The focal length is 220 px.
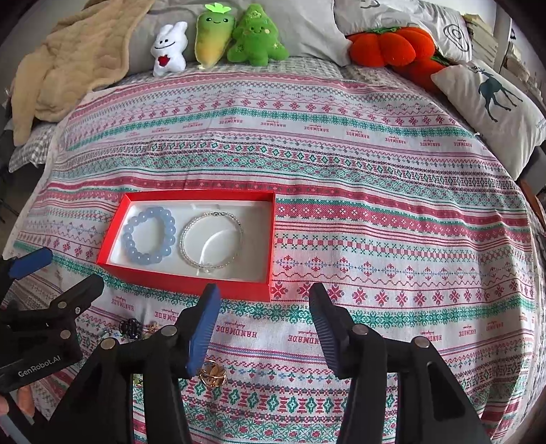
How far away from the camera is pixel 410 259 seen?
223 millimetres

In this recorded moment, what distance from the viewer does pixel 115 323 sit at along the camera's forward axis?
0.183 meters

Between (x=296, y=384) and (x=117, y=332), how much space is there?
20.3 centimetres

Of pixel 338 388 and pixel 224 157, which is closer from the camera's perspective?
pixel 338 388

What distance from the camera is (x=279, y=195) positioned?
0.892 ft

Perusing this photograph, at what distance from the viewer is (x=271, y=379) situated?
0.531ft

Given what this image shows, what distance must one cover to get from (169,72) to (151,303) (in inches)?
25.52

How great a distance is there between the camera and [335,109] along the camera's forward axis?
339mm

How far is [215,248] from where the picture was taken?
203mm

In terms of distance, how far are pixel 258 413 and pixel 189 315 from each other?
140 mm

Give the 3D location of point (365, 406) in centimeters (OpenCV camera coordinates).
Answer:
(2.6, 4.9, 3.9)

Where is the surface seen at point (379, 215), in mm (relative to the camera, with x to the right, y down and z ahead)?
(134, -9, 251)

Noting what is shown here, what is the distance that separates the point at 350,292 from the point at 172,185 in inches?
10.39

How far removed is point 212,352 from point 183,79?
1.697 feet

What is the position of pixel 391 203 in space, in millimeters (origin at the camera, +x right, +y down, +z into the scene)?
(159, -27, 260)

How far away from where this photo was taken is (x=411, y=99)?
30.5 centimetres

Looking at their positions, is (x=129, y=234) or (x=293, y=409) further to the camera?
(x=129, y=234)

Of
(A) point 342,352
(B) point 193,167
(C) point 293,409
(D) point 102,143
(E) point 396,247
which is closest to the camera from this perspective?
(A) point 342,352

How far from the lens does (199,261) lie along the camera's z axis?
0.636 feet

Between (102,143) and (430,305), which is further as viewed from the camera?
(102,143)

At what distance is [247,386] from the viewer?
15.9 centimetres

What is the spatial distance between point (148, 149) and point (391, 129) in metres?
0.419

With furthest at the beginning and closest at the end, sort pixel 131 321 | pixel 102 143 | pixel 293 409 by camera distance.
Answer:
pixel 102 143, pixel 131 321, pixel 293 409
